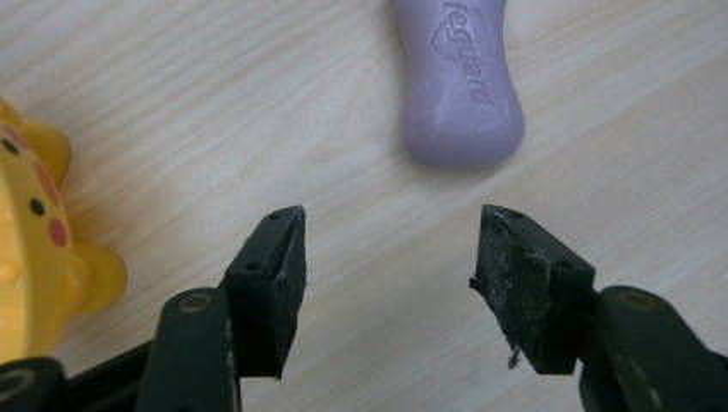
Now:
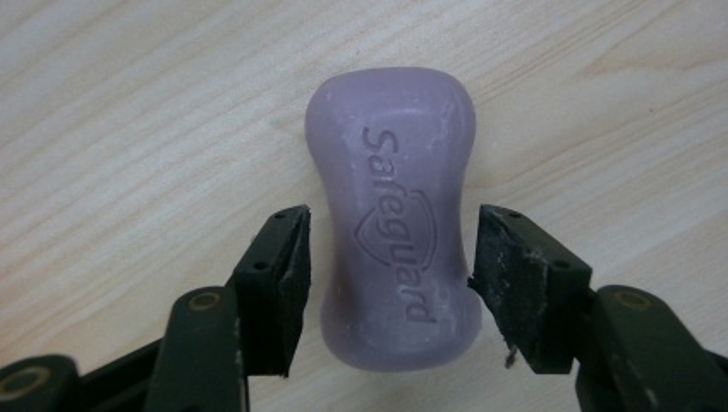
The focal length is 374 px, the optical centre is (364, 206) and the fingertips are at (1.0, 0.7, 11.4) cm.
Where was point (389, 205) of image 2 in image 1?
[456, 19]
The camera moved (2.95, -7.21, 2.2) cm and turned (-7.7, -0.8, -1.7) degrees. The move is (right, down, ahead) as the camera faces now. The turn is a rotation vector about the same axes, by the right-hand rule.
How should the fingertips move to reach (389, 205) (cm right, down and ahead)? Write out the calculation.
In image 1: (456, 19)
Lens distortion: small
With the camera's turn undone = (456, 19) rotated by (7.7, 0.8, 1.7) degrees = (476, -46)
Parallax in y = -46 - 205 = -251 px
Pixels from centre = -46 - 206 = -252 px
Depth = (focal length * move down - pixels from centre * move ahead) / parallax = (374 * (-7.21) - (-252) * 2.2) / (-251) = (-2696.54 - (-554.4)) / (-251) = -2142.14 / (-251) = 8.5 cm
Right of the camera = (x - centre x) * depth / focal length = (389 - 364) * 8.5 / 374 = 0.6 cm
Down from the camera = (y - centre y) * depth / focal length = (205 - 206) * 8.5 / 374 = 0.0 cm
From the fingertips = (right, down, depth) - fingertips = (0.6, 0.0, 8.5) - (1.0, 0.7, 11.4) = (-0.4, -0.7, -2.9) cm
Between the fingers? maybe
